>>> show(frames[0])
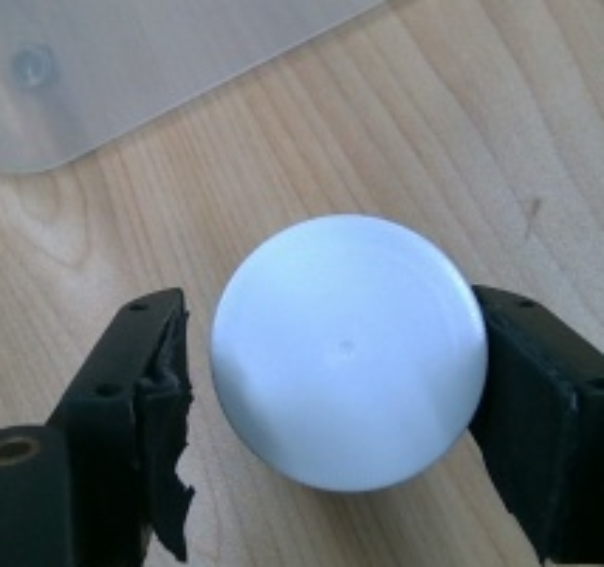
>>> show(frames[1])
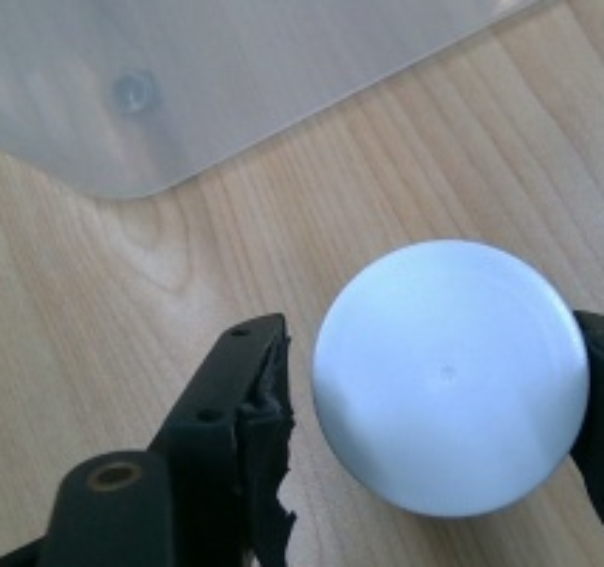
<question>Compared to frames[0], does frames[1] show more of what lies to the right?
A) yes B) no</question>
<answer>B</answer>
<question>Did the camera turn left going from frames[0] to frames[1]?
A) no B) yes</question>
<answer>B</answer>
